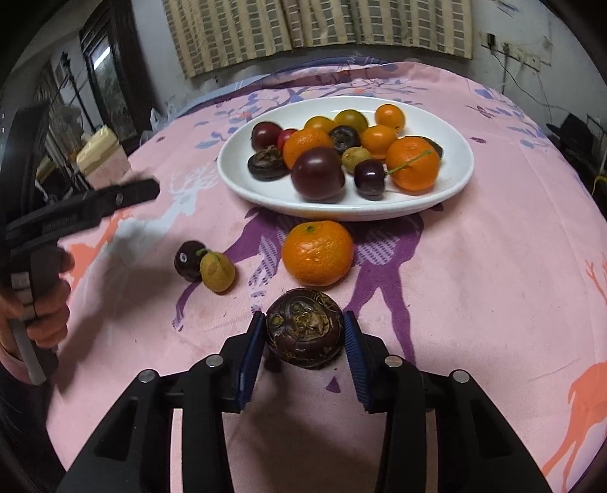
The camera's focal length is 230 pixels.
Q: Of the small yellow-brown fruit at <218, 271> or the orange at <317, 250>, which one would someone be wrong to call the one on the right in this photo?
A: The small yellow-brown fruit
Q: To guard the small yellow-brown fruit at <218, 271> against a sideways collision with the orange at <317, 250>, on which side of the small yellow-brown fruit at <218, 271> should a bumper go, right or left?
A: Right
